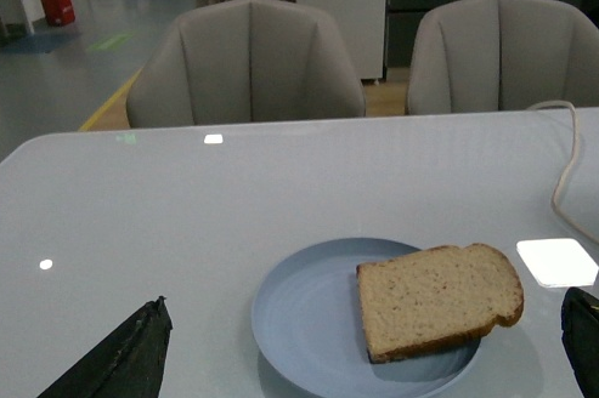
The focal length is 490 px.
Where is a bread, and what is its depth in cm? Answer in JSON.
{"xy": [430, 300], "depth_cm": 40.7}
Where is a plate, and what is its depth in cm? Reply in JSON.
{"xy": [305, 314], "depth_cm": 44.2}
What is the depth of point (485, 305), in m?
0.386
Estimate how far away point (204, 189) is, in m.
0.665
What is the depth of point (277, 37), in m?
1.004
